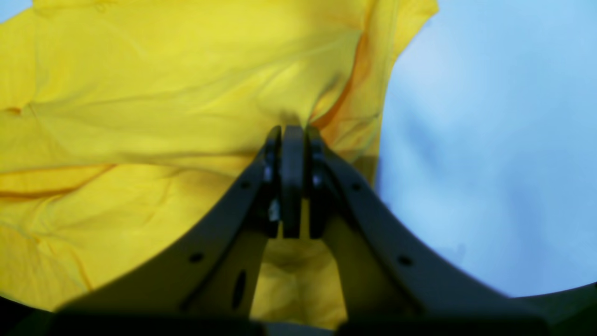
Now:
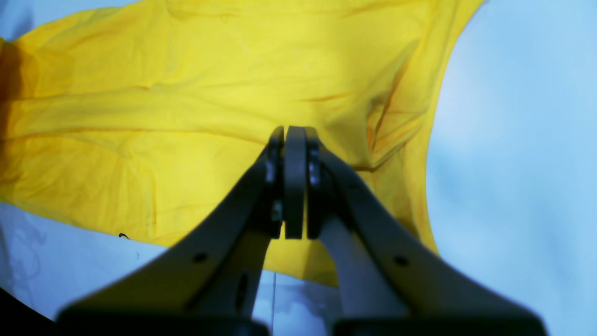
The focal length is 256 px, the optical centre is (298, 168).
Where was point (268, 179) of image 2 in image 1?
on the gripper
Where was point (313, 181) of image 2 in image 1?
moved
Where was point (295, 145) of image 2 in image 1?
on the gripper
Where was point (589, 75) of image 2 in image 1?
out of view
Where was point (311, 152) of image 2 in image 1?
on the gripper
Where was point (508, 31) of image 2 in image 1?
out of view
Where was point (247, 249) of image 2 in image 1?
on the gripper
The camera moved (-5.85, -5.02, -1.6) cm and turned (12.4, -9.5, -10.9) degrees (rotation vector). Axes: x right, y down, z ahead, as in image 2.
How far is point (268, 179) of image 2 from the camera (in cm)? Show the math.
Same point in image 1: it moves with the camera, so can't triangulate
Depth by eye ~ 8.6 cm
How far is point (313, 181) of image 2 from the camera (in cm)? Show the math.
Same point in image 1: it moved, so can't triangulate
Depth by eye ~ 9.0 cm
